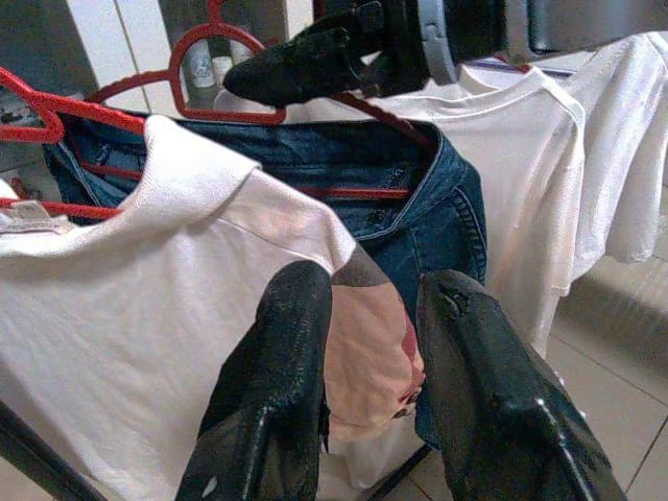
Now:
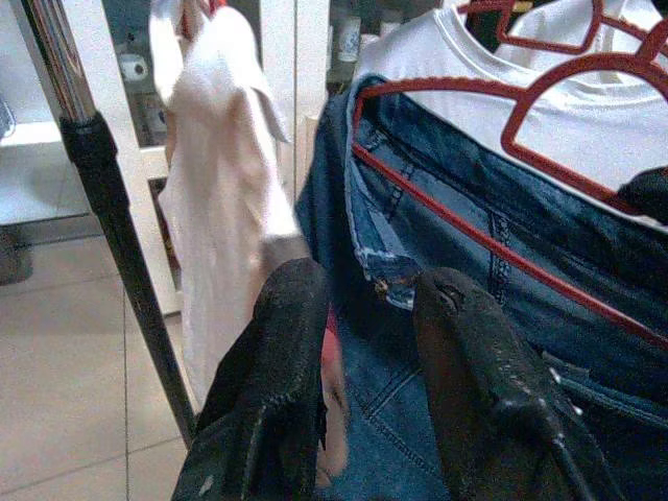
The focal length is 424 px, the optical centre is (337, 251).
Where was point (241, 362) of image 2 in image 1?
on the gripper
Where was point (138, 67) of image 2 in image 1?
out of view
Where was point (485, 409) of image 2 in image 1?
on the gripper
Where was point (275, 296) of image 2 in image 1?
on the gripper
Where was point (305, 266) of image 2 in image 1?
on the gripper
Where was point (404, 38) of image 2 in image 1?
hidden
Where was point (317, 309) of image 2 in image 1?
on the gripper
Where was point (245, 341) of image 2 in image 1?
on the gripper
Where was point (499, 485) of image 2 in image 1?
on the gripper
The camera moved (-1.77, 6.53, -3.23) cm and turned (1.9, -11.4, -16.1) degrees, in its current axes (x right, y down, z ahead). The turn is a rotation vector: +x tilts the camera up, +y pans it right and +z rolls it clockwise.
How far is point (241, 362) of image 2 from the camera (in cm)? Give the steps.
Match in image 1: it moves with the camera, so can't triangulate
Depth ≈ 7.0 cm
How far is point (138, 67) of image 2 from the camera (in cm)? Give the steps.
Match in image 1: out of view, so can't triangulate
Depth ≈ 79.7 cm
